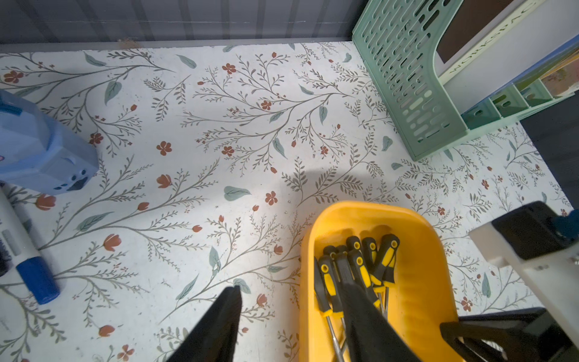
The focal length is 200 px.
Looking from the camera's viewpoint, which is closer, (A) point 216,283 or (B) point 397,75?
(A) point 216,283

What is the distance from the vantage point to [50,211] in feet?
0.65

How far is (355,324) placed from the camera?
7.6cm

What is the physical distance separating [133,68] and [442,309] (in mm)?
452

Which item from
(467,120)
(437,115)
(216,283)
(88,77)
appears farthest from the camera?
(467,120)

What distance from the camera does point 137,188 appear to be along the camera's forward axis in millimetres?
221

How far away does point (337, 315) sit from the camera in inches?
8.73

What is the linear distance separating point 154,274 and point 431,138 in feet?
1.27

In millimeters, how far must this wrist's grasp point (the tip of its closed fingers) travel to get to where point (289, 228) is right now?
155

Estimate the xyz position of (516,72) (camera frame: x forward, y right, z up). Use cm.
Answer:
(23.1, 26.0, 11.6)

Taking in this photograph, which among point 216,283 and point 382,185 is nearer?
point 216,283

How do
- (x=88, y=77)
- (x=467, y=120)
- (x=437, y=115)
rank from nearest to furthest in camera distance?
(x=88, y=77) < (x=437, y=115) < (x=467, y=120)

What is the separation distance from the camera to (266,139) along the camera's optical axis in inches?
10.91

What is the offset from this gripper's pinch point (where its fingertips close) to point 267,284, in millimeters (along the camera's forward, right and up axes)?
(130, -24, -58)

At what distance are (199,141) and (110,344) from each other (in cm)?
20.2

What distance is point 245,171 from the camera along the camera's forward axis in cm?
25.7

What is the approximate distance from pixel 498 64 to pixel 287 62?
10.64 inches

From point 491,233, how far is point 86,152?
0.38 m

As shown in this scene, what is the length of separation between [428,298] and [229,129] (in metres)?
0.31

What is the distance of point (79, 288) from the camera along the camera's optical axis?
0.609ft

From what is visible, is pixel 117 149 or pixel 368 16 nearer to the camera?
pixel 117 149

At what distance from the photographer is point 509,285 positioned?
1.005 feet

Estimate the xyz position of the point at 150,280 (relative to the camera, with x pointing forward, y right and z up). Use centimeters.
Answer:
(20.1, -13.8, -9.2)

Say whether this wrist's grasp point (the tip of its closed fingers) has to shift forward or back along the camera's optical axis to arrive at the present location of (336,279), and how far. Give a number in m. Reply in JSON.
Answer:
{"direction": "forward", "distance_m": 0.126}

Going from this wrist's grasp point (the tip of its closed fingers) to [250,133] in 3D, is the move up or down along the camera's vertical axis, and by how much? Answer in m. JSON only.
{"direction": "up", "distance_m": 0.110}

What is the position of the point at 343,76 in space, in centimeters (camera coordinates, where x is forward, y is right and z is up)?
(34.7, 9.3, 16.7)

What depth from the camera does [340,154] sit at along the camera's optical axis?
0.30 m
